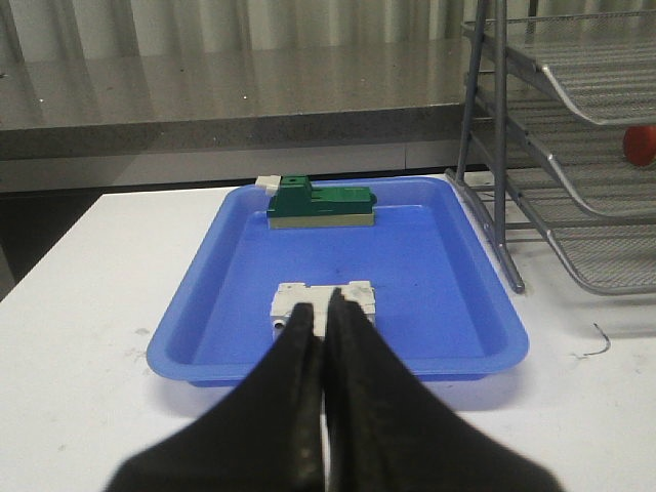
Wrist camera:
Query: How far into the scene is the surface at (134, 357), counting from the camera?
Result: ~389 millimetres.
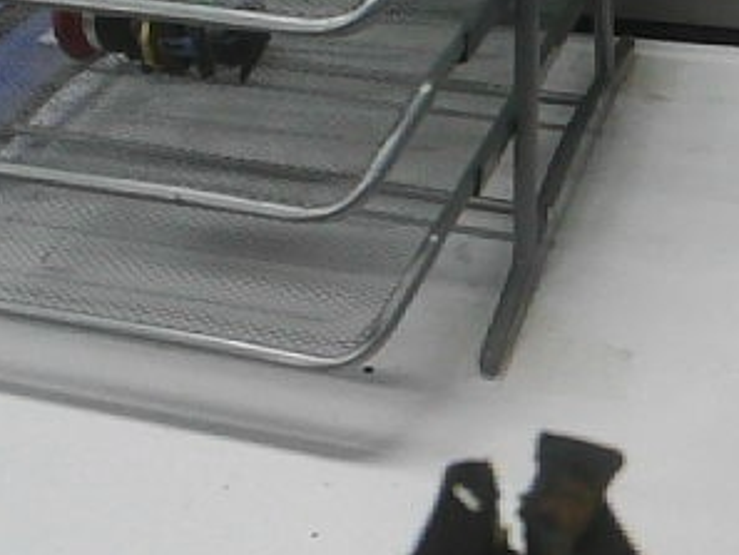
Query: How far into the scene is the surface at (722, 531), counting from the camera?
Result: ~411 millimetres.
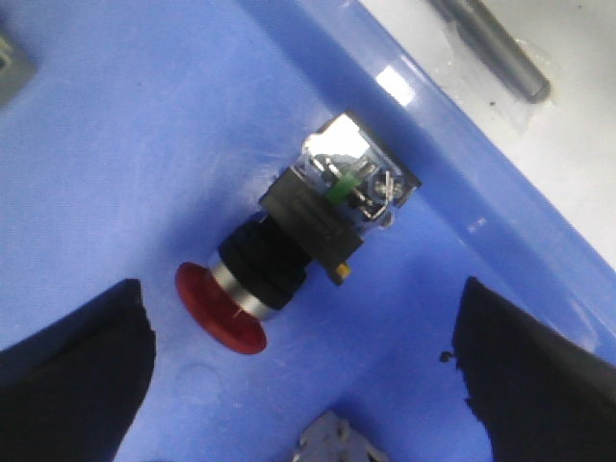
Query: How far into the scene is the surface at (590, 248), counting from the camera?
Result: ~141 millimetres.
